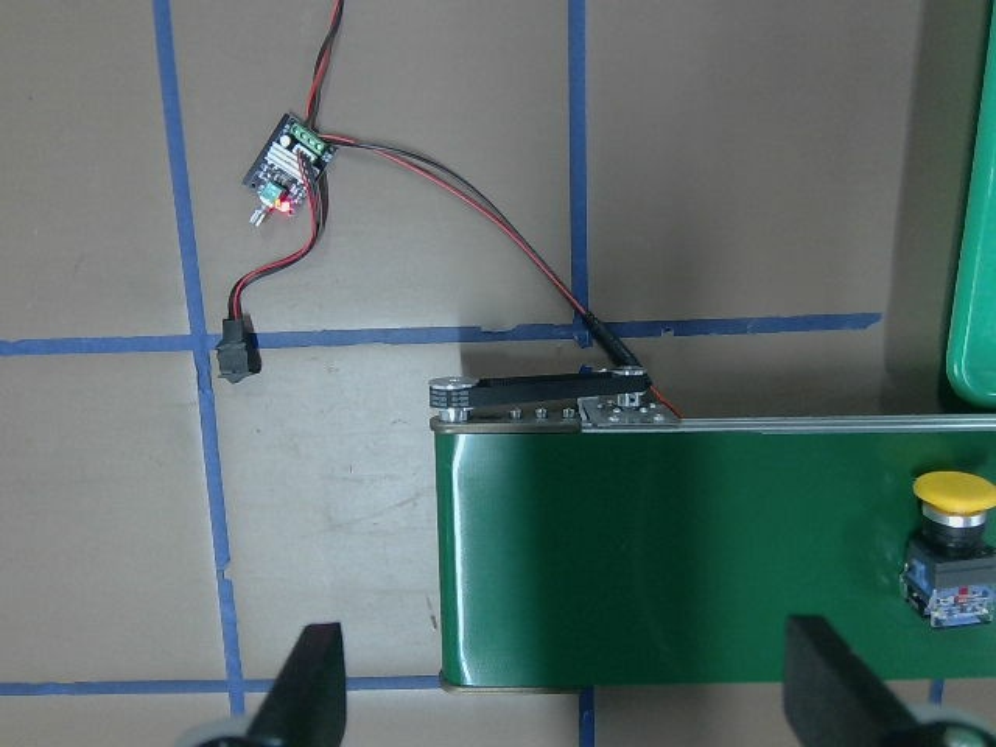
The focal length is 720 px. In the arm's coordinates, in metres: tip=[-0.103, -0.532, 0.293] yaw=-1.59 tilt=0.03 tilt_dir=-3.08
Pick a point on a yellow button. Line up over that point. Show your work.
Yellow button: at (950, 490)
Spot straight below the gripper: (527, 424)
Offset right in the image ≈ 0.221 m
Offset up in the image ≈ -0.037 m
Image right, in the arm's axes = (cos(yaw), sin(yaw)) = (cos(-1.59), sin(-1.59)) = (-0.019, -1.000)
Image up, in the arm's axes = (-sin(yaw), cos(yaw)) = (1.000, -0.019)
Move = offset right × image right + offset up × image up = 0.221 × (-0.019, -1.000) + (-0.037) × (1.000, -0.019) = (-0.041, -0.220) m
Goal = tip + move = (-0.103, -0.532) + (-0.041, -0.220) = (-0.144, -0.752) m
Distance to move = √((-0.041)² + (-0.220)²) = 0.224 m
Lined up to begin with (within 0.02 m)? 0.224 ≥ 0.02, so no
